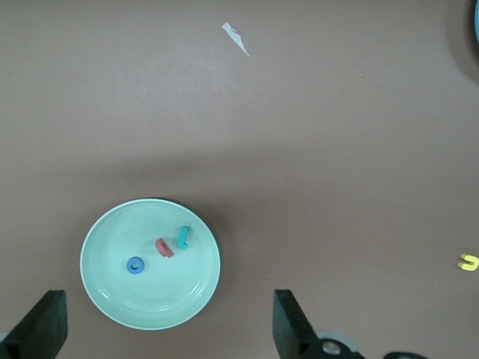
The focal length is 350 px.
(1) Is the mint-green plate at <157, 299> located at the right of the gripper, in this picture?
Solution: no
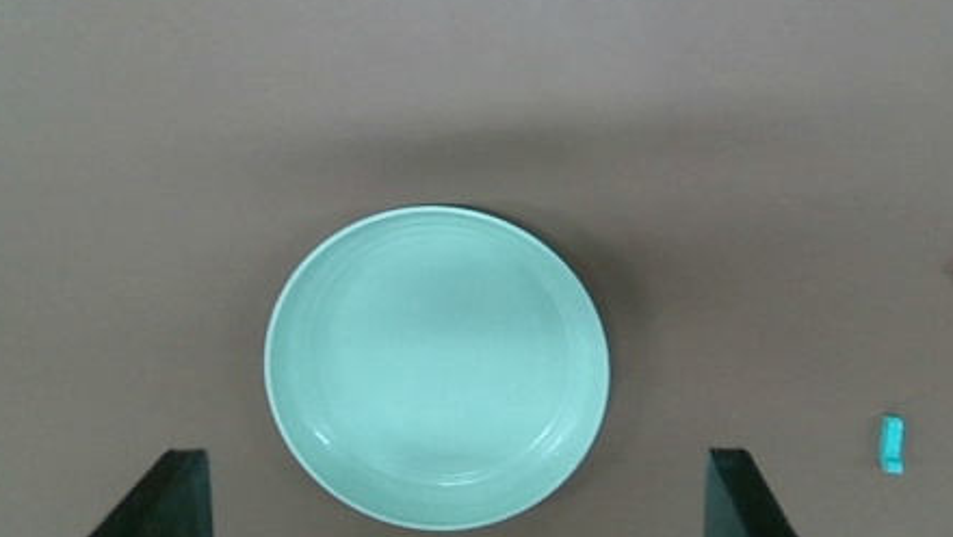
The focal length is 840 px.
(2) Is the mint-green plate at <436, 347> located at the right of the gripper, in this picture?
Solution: no
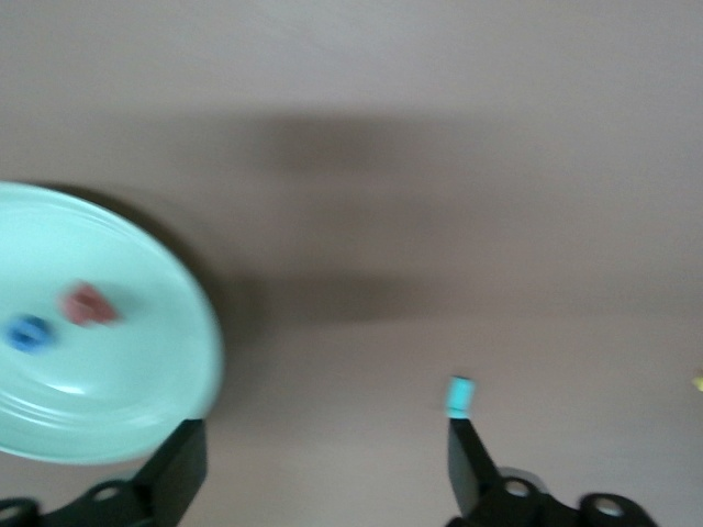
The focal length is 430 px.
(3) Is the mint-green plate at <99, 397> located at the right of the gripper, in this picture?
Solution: no
